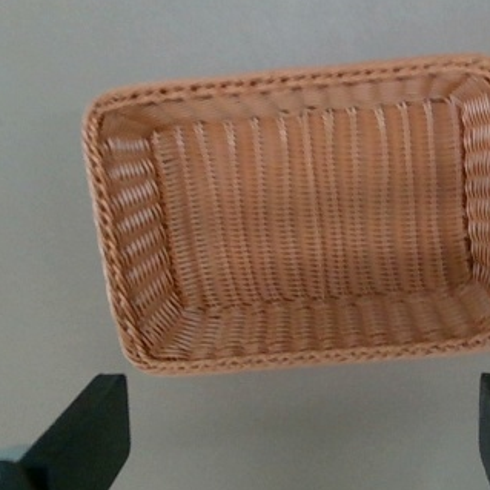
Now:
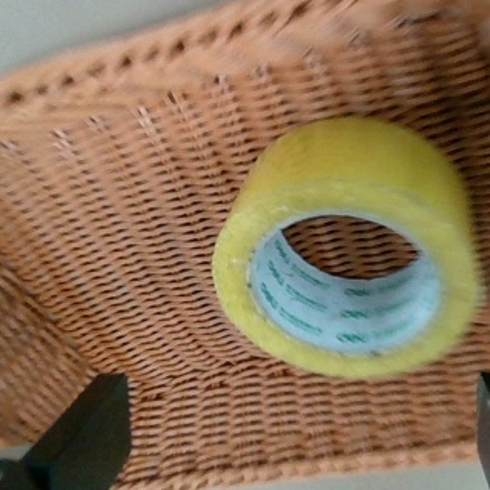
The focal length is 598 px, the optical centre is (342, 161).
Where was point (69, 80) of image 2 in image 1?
[283, 80]
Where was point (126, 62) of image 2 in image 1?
[313, 77]
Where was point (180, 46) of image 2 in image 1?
[340, 75]
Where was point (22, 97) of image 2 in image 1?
[256, 83]
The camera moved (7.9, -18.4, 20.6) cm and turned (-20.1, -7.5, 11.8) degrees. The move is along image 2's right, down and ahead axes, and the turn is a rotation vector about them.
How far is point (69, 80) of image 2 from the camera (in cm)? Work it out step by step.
In image 1: (283, 80)
Lens distortion: small
With the camera's turn undone = (283, 80) rotated by (20.1, 7.5, -11.8) degrees = (319, -144)
Disparity in x = 319 - 69 = 250 px
Pixels from centre = 319 - 342 = -23 px
Depth = (focal length · move right - pixels from centre · move ahead) / disparity = (598 · 7.9 - (-23) · 20.6) / 250 = (4724.2 - (-473.8)) / 250 = 5198 / 250 = 20.8 cm
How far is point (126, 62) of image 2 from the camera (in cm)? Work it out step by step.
In image 1: (313, 77)
Lens distortion: small
With the camera's turn undone = (313, 77) rotated by (20.1, 7.5, -11.8) degrees = (351, -156)
Disparity in x = 351 - 126 = 225 px
Pixels from centre = 351 - 342 = 9 px
Depth = (focal length · move right - pixels from centre · move ahead) / disparity = (598 · 7.9 - 9 · 20.6) / 225 = (4724.2 - 185.4) / 225 = 4538.8 / 225 = 20.2 cm
